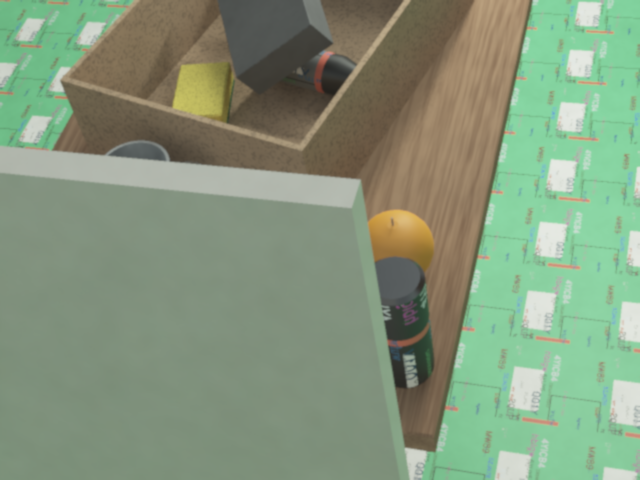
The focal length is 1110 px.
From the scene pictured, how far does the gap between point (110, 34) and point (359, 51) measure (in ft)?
0.970

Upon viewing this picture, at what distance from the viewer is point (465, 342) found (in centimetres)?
189.8

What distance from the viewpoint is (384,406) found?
70.9cm

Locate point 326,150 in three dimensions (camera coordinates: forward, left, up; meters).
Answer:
(1.109, -0.007, 0.090)

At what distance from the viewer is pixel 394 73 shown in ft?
3.952

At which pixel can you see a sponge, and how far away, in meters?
[205,90], 1.270 meters

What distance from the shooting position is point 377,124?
47.40 inches

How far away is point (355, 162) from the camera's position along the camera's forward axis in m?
1.181

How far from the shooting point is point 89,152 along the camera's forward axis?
1.281 metres

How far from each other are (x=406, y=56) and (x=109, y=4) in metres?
1.613

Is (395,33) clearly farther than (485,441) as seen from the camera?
No

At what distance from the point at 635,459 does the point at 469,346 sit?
332 mm

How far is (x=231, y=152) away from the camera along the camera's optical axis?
1123 mm

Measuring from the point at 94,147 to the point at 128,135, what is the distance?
0.242ft

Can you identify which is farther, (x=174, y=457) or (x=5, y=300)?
(x=174, y=457)

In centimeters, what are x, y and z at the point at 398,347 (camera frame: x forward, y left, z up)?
(96.1, -6.8, -9.3)

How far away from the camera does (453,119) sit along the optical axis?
48.48 inches

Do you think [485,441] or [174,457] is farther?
[485,441]
